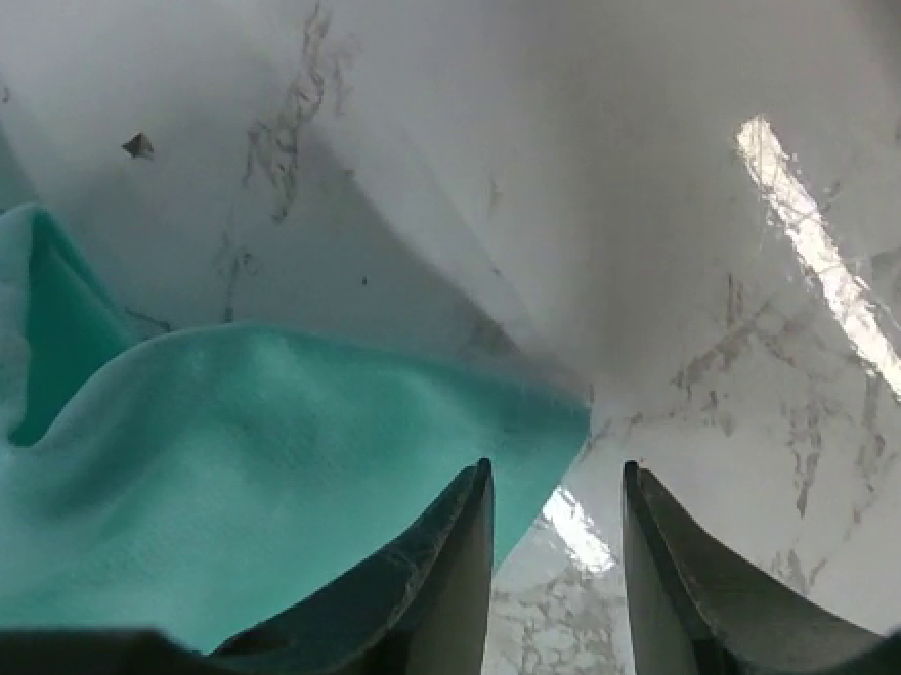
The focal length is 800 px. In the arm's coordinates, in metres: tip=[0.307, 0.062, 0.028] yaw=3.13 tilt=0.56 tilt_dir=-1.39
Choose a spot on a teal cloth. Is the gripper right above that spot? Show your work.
Teal cloth: pixel (181, 481)
Where the gripper would land: (565, 453)
Gap right in the picture ≈ -0.067 m
Gap up in the picture ≈ 0.003 m
Picture right, in the arm's axes = (cos(yaw), sin(yaw)) = (cos(3.13), sin(3.13)) = (-1.000, 0.012)
Picture up, in the arm's axes = (-sin(yaw), cos(yaw)) = (-0.012, -1.000)
Move = gap right × picture right + gap up × picture up = -0.067 × (-1.000, 0.012) + 0.003 × (-0.012, -1.000) = (0.067, -0.004) m
New position = tip + move = (0.307, 0.062) + (0.067, -0.004) = (0.374, 0.058) m
Length of the move = √(0.067² + (-0.004)²) = 0.067 m
Lined up (within 0.02 m)? 0.067 ≥ 0.02, so no
